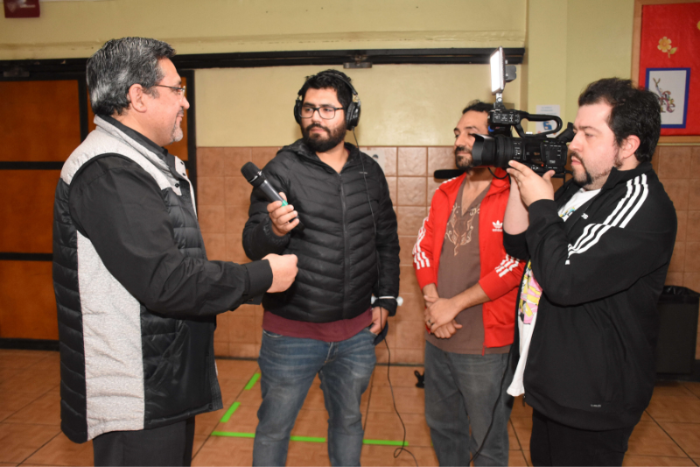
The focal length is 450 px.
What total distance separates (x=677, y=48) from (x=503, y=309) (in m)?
2.63

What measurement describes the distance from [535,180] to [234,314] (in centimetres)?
284

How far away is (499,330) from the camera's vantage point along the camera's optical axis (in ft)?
5.85

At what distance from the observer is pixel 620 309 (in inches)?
49.7

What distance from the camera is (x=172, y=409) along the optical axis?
3.99 feet

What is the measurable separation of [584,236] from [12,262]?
4.29m

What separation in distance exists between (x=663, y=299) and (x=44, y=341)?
4806 mm

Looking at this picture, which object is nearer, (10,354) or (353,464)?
(353,464)

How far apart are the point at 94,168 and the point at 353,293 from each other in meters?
1.02

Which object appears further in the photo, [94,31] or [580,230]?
[94,31]

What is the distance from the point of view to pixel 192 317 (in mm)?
1289

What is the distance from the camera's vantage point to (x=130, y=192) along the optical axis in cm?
109

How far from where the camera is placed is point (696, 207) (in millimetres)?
3229

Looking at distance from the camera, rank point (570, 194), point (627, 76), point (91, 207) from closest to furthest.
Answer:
point (91, 207), point (570, 194), point (627, 76)

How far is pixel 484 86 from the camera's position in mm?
3301

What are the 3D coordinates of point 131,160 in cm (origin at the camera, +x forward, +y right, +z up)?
(114, -56, 19)

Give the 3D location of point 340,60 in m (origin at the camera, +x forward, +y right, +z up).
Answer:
(3.32, -0.07, 1.29)

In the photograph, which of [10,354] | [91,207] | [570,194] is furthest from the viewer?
[10,354]

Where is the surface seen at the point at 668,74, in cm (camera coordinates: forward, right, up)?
(310, 222, 111)

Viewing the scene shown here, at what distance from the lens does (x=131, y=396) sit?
1159 mm

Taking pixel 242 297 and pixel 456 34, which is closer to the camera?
pixel 242 297

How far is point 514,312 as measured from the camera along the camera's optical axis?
1.80 metres

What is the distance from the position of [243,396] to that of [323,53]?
8.17 feet
